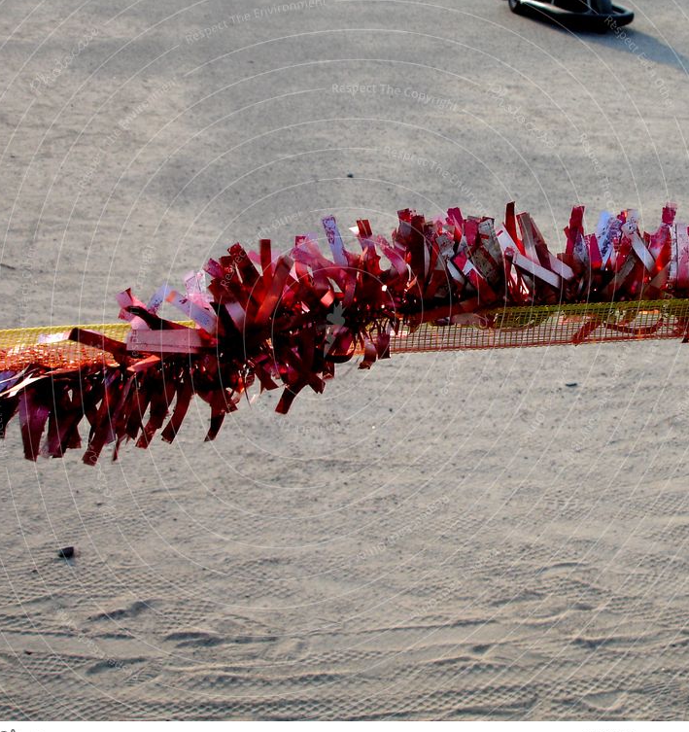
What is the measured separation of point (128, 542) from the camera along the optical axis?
2.90m

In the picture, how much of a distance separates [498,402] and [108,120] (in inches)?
115

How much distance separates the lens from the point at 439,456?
329 cm

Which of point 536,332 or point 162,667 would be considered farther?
point 162,667

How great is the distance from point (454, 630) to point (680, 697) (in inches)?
23.0

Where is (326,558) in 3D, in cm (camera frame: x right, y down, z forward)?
(-5, 55, 290)

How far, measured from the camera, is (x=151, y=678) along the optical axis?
2.55 m

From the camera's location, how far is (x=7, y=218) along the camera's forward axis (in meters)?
4.51

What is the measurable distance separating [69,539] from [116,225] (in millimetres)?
1928

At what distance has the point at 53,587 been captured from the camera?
2.76m

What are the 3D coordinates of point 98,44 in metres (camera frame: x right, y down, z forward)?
(-1.51, -1.98, 6.14)

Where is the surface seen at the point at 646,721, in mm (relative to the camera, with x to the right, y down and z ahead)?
(712, 838, 2383)

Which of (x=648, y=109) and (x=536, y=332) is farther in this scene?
(x=648, y=109)

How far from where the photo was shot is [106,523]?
297 cm

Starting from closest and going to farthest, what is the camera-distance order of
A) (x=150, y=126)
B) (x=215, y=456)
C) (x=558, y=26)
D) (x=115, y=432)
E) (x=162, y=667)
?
(x=115, y=432), (x=162, y=667), (x=215, y=456), (x=150, y=126), (x=558, y=26)

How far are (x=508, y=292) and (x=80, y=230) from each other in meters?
3.07

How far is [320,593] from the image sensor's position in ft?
9.10

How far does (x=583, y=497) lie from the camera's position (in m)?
3.12

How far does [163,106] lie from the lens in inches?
216

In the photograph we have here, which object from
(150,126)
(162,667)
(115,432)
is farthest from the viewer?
(150,126)

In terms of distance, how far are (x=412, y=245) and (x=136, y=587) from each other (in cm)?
149

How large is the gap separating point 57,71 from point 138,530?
149 inches
